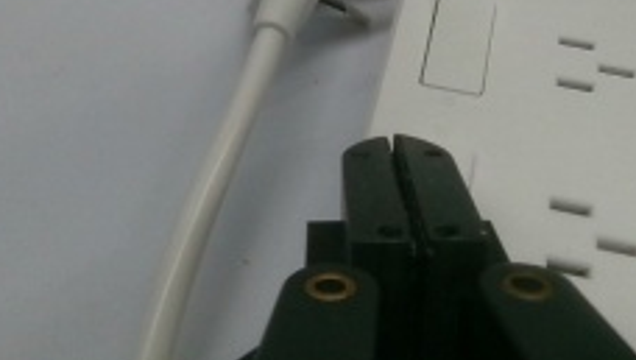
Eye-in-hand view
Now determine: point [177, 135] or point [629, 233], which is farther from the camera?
Point [177, 135]

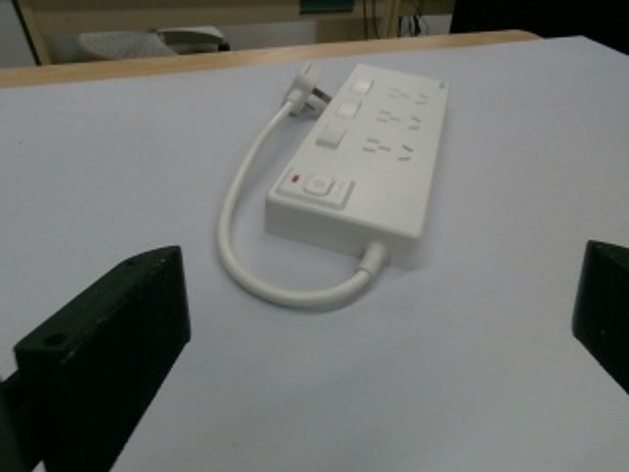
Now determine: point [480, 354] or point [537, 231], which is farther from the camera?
Point [537, 231]

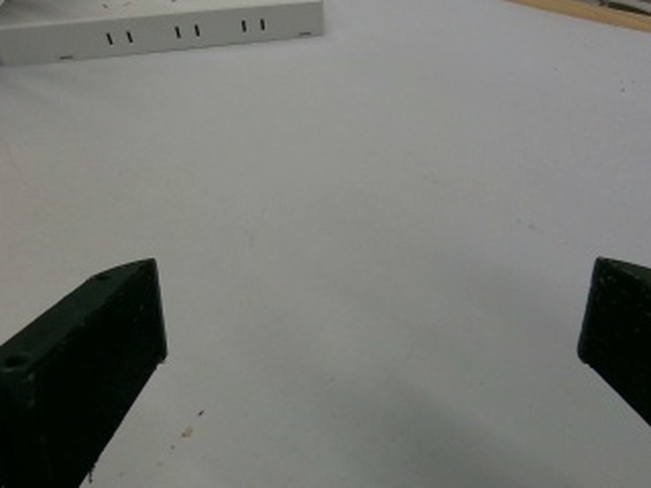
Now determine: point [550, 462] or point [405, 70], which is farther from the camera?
Point [405, 70]

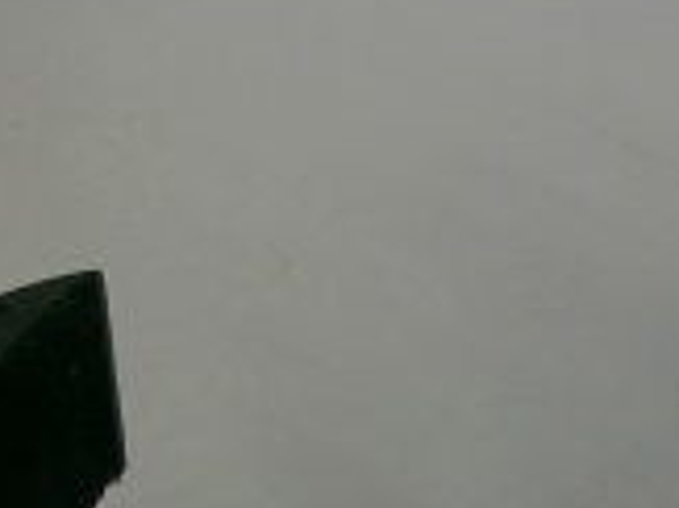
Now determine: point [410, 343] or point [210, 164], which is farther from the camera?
Point [210, 164]

